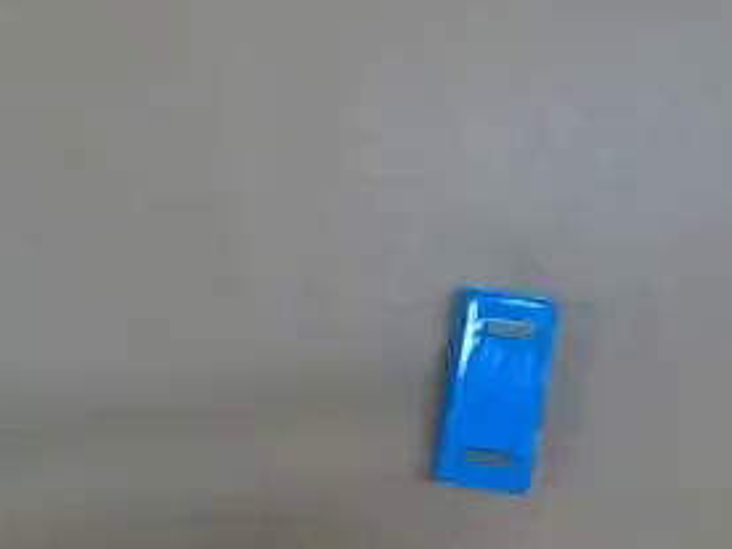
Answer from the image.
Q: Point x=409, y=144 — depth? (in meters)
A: Depth: 0.582 m.
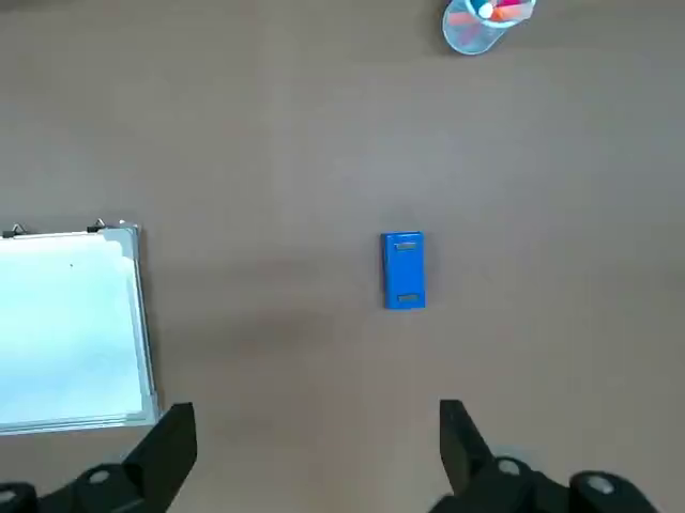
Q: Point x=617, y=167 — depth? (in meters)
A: Depth: 0.592 m.
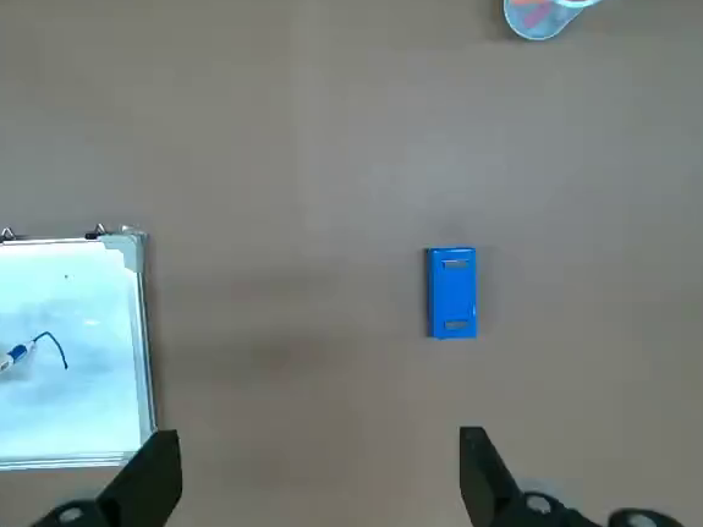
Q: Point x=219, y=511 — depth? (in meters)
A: Depth: 0.619 m.
